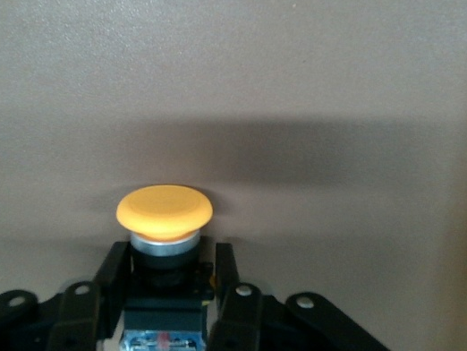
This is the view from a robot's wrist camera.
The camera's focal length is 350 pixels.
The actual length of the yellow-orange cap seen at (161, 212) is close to 38 mm.
